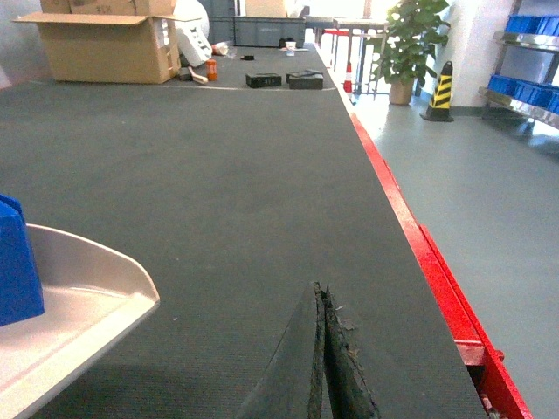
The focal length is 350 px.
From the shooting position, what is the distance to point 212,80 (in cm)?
156.2

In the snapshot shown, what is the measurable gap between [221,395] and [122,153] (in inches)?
25.75

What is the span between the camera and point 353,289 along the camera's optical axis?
41.6cm

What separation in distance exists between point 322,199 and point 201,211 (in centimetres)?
21.1

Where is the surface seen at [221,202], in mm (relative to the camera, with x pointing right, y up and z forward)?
(-110, 22, 596)

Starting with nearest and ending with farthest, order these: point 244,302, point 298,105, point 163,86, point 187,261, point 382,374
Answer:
1. point 382,374
2. point 244,302
3. point 187,261
4. point 298,105
5. point 163,86

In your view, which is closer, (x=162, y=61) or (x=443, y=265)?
(x=443, y=265)

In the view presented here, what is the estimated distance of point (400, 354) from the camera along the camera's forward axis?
13.35 inches

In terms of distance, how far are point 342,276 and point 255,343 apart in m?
0.146

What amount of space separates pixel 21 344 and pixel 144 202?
0.377 m

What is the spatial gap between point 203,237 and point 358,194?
11.74 inches

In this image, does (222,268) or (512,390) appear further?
(222,268)

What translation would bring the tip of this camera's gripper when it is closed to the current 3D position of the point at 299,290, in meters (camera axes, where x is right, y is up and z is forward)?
(0.006, -0.065, 0.311)

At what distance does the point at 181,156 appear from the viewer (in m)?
0.782

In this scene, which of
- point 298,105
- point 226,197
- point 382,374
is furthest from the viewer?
point 298,105

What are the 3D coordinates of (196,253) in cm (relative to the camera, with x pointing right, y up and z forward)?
(-12.0, -5.1, 46.8)

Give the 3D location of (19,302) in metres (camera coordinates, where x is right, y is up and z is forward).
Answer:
(-0.192, -0.063, 0.249)

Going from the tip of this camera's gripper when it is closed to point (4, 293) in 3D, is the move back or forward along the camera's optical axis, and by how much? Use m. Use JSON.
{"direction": "forward", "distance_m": 0.141}

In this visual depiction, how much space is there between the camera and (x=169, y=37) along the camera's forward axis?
153.3 cm

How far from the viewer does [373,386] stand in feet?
0.212

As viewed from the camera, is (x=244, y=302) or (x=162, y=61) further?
(x=162, y=61)

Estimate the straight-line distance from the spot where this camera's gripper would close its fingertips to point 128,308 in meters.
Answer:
0.213

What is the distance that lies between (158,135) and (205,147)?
0.155 metres

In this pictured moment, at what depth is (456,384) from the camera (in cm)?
31.5

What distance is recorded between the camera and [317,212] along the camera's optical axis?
1.897 feet

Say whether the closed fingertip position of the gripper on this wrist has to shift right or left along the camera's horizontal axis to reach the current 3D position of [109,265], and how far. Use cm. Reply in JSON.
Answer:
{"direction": "left", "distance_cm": 15.3}

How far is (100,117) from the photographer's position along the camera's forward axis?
103.1 centimetres
